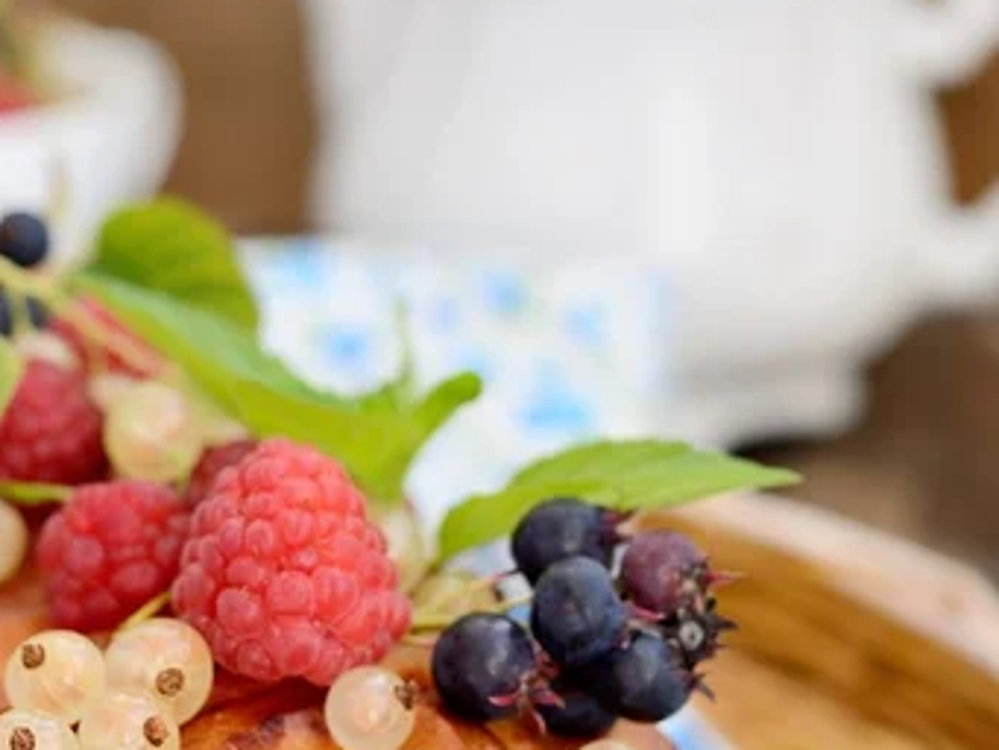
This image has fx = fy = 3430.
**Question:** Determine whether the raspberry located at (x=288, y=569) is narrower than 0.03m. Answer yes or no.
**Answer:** yes

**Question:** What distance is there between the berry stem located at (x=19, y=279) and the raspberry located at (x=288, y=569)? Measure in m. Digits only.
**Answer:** 0.057

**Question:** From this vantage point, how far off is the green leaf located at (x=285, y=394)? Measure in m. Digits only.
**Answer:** 0.338

